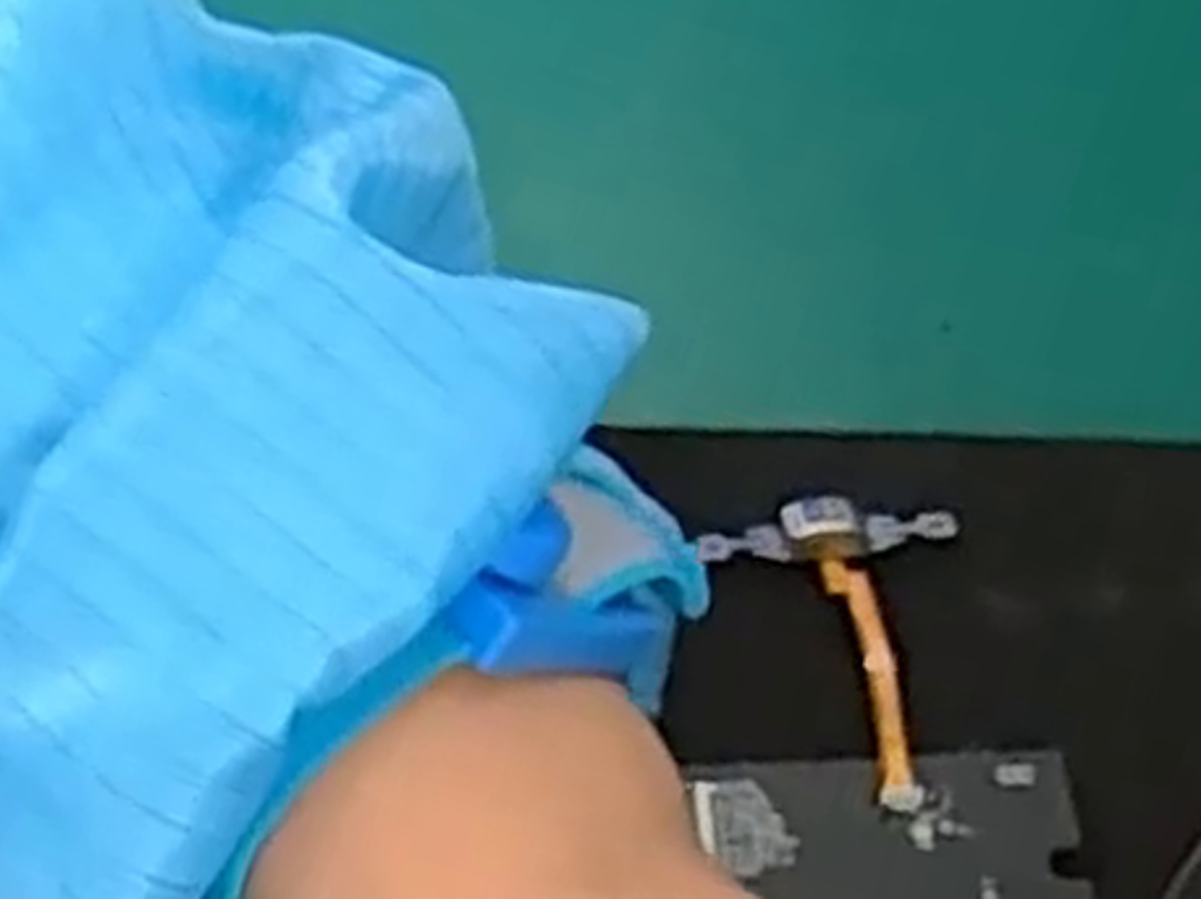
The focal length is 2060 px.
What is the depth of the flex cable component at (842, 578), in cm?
27.5
